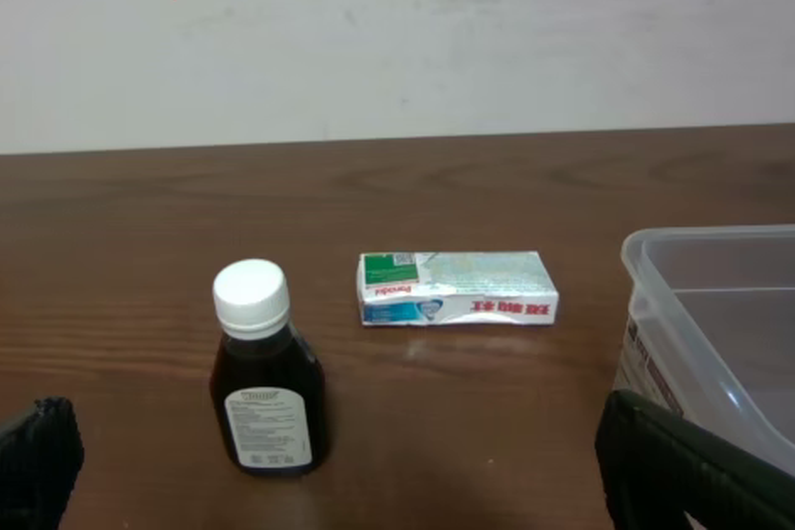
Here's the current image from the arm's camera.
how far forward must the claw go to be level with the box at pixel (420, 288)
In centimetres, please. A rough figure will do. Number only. 21
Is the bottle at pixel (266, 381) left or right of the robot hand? left
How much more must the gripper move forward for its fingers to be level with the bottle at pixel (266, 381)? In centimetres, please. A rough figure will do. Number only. 11
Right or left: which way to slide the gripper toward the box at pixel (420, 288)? right
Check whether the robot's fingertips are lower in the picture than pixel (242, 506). no
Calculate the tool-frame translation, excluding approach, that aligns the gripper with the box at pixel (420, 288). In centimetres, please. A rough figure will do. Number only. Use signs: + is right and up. [6, -11]
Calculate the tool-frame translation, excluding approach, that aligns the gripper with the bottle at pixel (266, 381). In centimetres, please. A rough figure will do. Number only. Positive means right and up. [-2, -9]
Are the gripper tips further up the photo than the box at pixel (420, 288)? no
